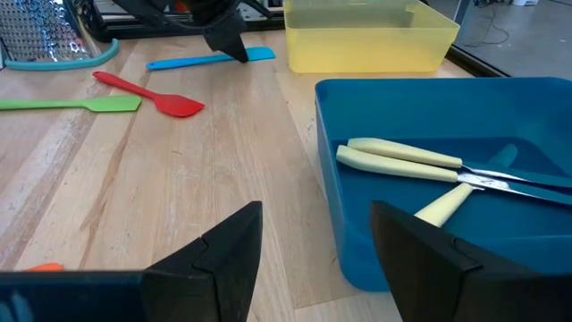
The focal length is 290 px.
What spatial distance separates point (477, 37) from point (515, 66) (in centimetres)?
75.6

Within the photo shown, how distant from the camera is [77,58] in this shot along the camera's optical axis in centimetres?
46.6

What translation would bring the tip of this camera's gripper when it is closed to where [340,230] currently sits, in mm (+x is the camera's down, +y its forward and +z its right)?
(22, 68, 21)

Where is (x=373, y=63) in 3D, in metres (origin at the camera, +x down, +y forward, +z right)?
(-0.153, 0.442, 0.129)

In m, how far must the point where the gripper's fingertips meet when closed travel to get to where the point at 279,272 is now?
0.112

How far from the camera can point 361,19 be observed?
571 millimetres

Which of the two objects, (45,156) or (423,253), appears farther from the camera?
(45,156)

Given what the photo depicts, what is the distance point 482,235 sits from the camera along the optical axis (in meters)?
0.225

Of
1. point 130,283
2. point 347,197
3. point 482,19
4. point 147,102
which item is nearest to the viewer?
point 130,283

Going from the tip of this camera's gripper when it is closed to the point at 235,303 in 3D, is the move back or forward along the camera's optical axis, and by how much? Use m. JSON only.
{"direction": "back", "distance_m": 0.037}

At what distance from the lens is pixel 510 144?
0.309 metres

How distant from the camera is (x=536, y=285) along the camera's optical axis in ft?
0.141

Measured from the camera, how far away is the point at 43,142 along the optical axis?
31.3cm

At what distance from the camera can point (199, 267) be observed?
0.194 ft

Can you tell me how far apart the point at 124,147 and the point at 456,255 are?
0.326m

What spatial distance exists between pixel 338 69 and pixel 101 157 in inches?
13.34

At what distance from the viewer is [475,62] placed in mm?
444

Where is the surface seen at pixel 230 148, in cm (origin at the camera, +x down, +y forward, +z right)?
(-1.5, 30.8, -6.2)

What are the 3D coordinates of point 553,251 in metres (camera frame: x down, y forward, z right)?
(0.047, 0.154, 0.142)

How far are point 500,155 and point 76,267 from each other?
0.390 m

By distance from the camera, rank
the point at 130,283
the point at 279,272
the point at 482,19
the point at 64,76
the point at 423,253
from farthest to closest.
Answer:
the point at 482,19
the point at 64,76
the point at 279,272
the point at 423,253
the point at 130,283

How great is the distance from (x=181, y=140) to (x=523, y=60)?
136.34 inches

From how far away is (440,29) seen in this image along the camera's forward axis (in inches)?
16.07

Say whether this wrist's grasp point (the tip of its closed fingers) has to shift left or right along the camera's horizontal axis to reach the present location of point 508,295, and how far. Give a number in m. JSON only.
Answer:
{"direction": "right", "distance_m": 0.026}

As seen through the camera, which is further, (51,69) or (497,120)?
(51,69)

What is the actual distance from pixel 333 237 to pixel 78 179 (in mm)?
242

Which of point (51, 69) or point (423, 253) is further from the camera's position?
point (51, 69)
